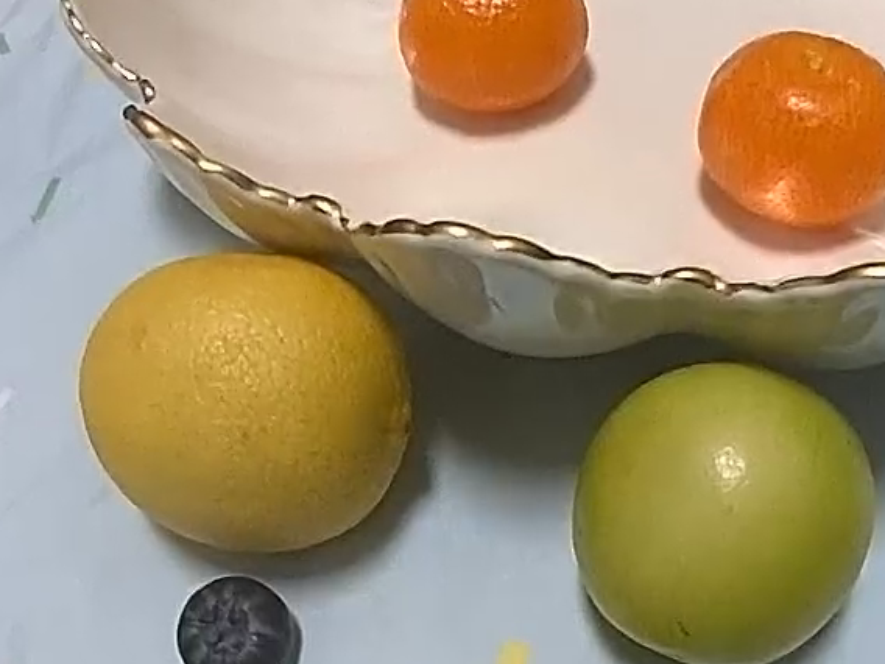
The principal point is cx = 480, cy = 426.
<question>Along the camera axes (x right, y down, z forward), how far is the blueberry from the camera in each direction? Give signed values in cm.</question>
<answer>(-4.1, 3.3, 16.0)</answer>
<question>Determine the vector, in cm, from the camera's origin to the green apple, with components along x right, y down, z forward.</question>
<answer>(3.4, 0.7, 13.0)</answer>
